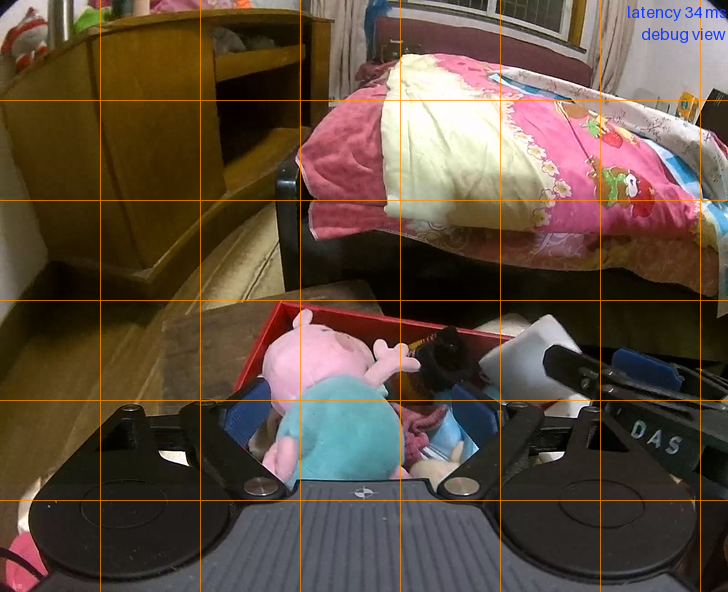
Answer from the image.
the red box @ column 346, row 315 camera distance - 292 millimeters
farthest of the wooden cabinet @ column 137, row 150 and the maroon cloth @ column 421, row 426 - the wooden cabinet
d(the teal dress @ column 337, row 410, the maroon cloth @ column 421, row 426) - 96 millimeters
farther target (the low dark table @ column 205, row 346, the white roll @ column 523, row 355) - the low dark table
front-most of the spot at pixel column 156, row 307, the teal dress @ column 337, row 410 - the teal dress @ column 337, row 410
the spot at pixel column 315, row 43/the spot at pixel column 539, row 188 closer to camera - the spot at pixel column 539, row 188
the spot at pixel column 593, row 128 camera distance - 328 millimeters
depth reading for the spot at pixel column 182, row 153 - 604 millimeters
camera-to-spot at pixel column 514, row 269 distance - 395 millimeters
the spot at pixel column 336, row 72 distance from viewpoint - 2022 millimeters
